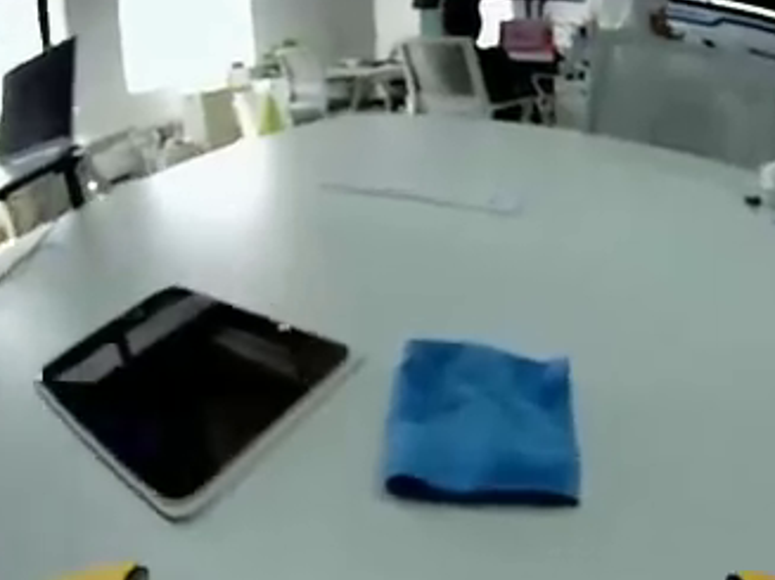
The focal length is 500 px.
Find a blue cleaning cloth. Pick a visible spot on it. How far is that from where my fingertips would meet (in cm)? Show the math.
Where the fingertips would meet: at (459, 560), depth ≈ 12.8 cm
Blue cleaning cloth: at (484, 420), depth ≈ 26.3 cm
Ahead = object depth - fingertip depth = 26.3 - 12.8 = 13.5 cm
Right of the fingertips ≈ 2.4 cm
Down from the fingertips ≈ -2.1 cm
Total distance = √(ahead² + right² + down²) = √(13.5² + 2.4² + (-2.1)²) = 13.9 cm
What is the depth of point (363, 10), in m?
5.771
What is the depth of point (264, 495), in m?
0.240
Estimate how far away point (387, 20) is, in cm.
553.5
